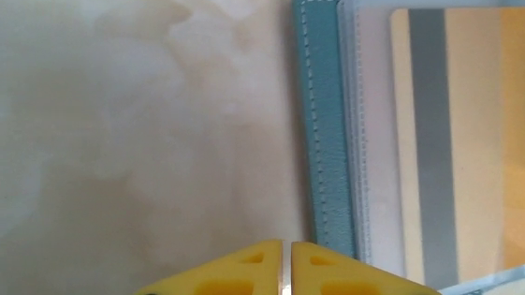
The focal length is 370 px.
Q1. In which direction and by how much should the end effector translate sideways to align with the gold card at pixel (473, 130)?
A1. 59 mm right

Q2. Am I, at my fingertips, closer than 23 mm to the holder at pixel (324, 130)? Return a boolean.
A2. False

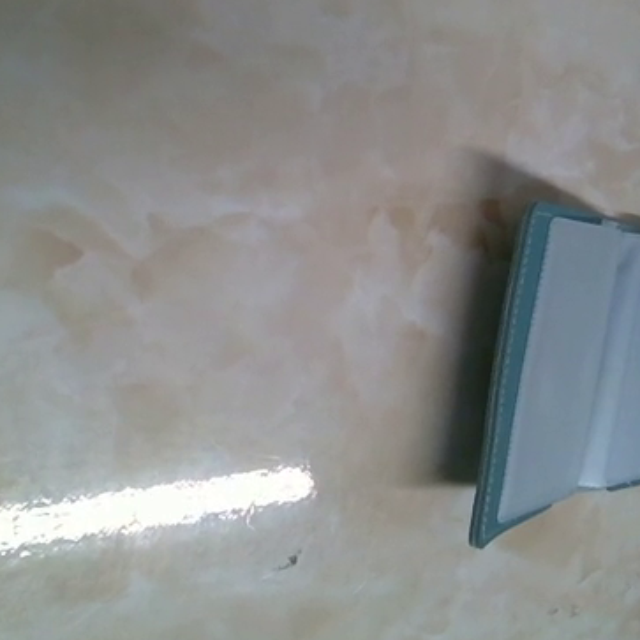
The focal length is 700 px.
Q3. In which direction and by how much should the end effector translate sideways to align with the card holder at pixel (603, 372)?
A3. 99 mm right

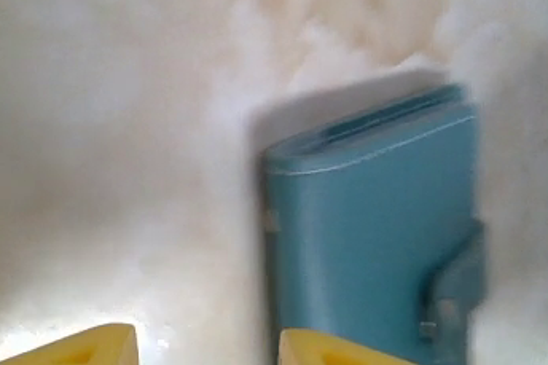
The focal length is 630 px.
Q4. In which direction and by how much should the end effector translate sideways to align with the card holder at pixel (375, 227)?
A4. 36 mm right

